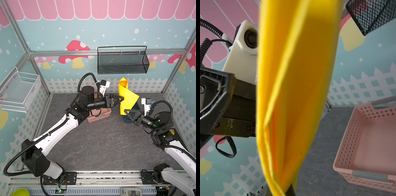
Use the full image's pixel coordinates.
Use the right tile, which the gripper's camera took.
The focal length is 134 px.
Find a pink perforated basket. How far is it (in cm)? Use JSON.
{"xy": [383, 180], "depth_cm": 30.9}
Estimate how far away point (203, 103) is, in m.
0.14
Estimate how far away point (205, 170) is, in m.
0.70
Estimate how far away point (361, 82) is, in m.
0.64
